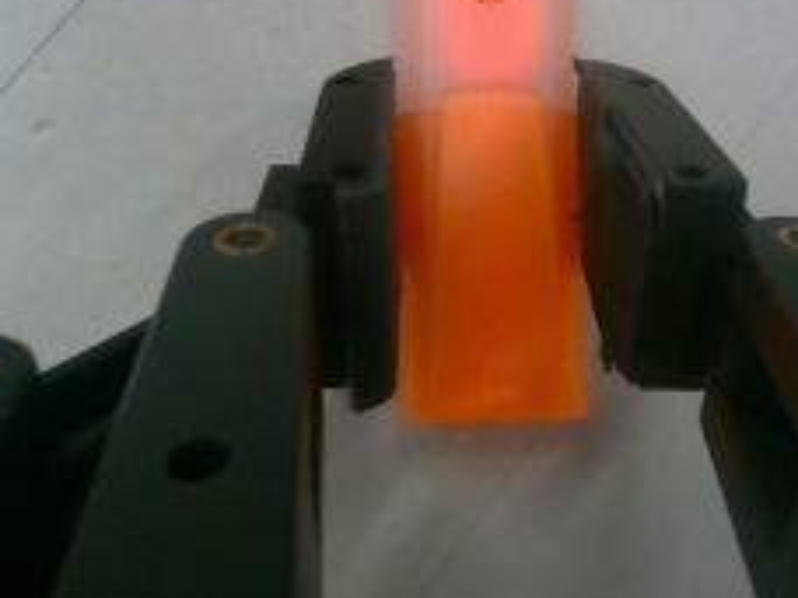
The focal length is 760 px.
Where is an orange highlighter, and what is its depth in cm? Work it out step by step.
Pixel: (491, 319)
Edge pixels: (399, 102), (570, 99)
Size in the image = √((570 − 399)² + (102 − 99)²) = 171 px
Actual size ≈ 2.0 cm
Distance from the camera = focal length × actual size / size in the image = 760 × 2.0 / 171 = 8.9 cm
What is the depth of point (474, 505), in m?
0.102
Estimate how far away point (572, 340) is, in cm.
8.6
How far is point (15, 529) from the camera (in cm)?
5.4
